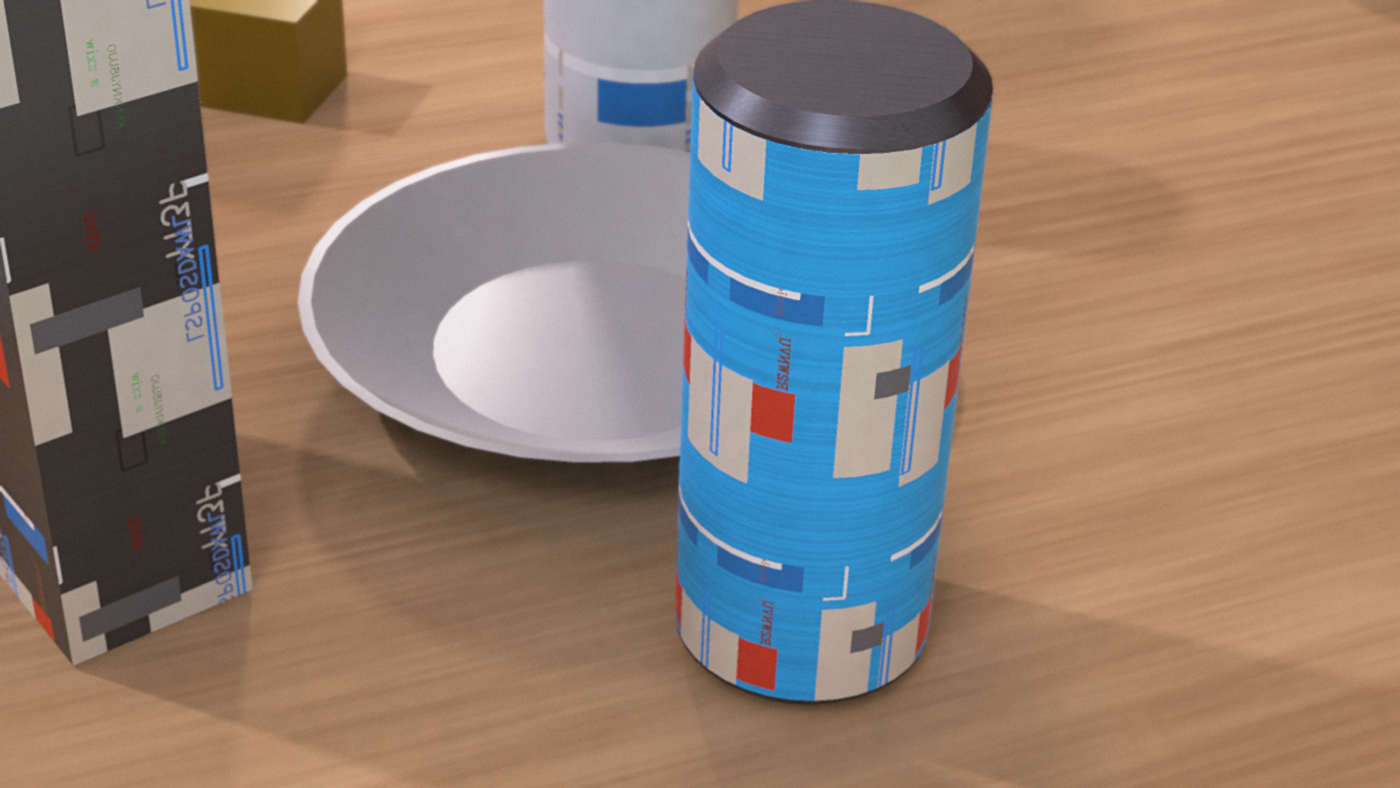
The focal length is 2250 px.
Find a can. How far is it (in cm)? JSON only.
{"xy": [823, 341], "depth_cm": 39.9}
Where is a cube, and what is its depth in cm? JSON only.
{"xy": [268, 55], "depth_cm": 63.5}
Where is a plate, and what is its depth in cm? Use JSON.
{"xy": [516, 301], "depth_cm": 56.5}
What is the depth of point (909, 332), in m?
0.402
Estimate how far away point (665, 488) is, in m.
0.511
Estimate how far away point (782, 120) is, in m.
0.379
